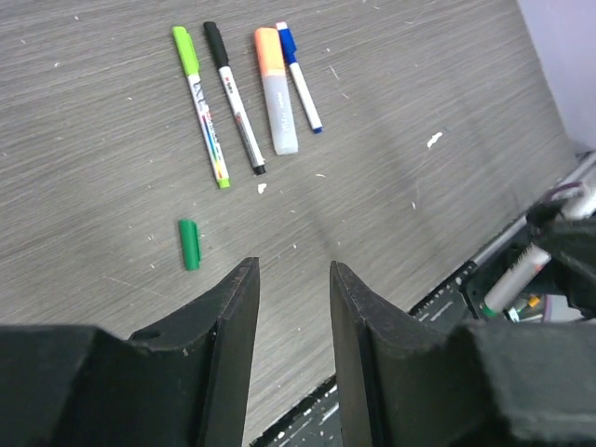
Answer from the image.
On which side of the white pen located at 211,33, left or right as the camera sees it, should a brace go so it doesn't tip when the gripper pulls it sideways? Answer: right
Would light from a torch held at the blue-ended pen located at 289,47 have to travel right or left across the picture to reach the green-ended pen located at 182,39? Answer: left
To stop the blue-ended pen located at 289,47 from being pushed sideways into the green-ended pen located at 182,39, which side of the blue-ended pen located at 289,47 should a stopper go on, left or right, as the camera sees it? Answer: left
